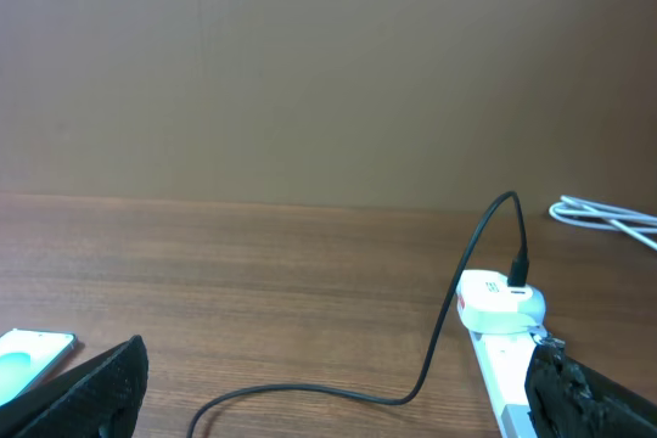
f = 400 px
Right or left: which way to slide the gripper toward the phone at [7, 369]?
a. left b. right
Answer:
a
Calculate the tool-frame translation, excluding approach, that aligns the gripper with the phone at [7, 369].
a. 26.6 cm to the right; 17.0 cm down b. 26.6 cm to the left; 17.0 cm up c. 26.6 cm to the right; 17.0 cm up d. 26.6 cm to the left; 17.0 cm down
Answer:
d
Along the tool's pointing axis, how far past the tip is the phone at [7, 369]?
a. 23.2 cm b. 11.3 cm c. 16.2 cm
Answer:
c
